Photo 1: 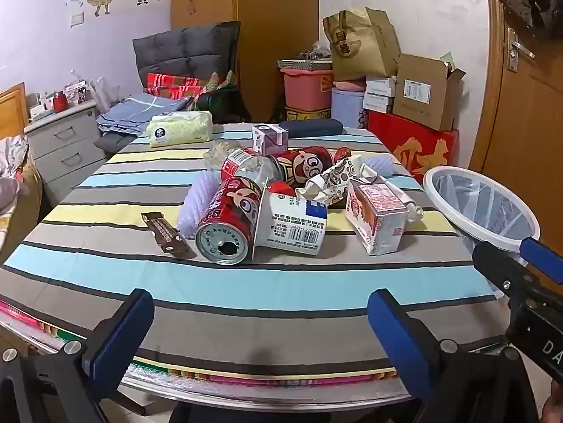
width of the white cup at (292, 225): 5.7 centimetres
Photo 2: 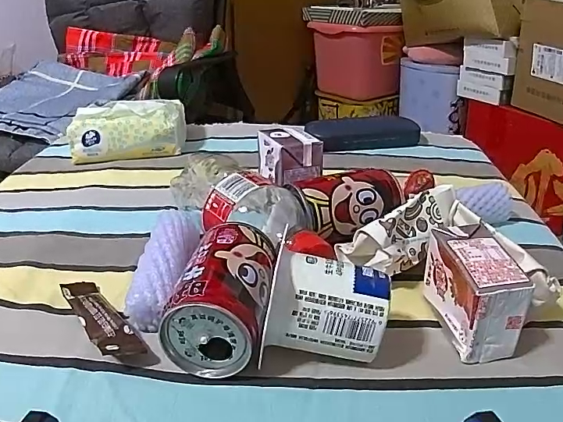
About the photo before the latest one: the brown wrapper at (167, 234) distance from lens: 25.7 centimetres
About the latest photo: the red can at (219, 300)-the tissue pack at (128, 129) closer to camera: the red can
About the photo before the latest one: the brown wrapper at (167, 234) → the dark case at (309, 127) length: 39.3 centimetres
